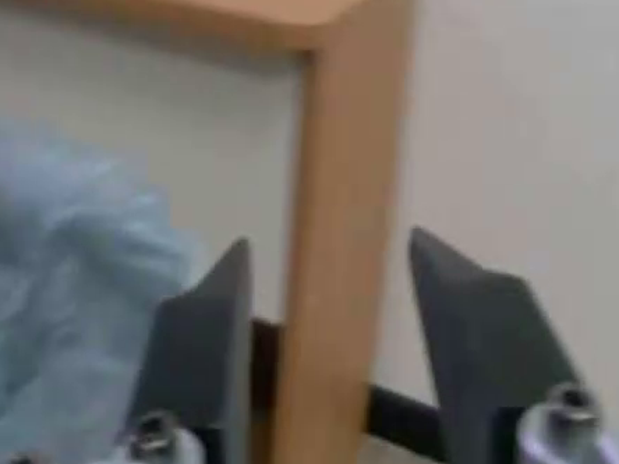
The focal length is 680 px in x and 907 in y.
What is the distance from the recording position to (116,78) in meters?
0.486

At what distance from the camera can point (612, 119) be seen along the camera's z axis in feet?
2.259

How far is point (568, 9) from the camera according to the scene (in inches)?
26.46

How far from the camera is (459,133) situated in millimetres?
748

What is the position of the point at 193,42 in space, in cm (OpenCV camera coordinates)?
(-7.9, -9.6, 45.5)

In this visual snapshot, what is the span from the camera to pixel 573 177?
71.8 cm

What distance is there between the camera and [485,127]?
2.413 ft

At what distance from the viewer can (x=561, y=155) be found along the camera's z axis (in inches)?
28.19

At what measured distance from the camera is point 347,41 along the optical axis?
47.4cm

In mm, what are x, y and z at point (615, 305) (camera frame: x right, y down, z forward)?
(329, 60, 743)

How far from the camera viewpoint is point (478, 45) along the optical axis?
2.340 ft

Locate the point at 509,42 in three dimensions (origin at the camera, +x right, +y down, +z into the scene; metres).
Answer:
(0.204, -0.146, 0.701)
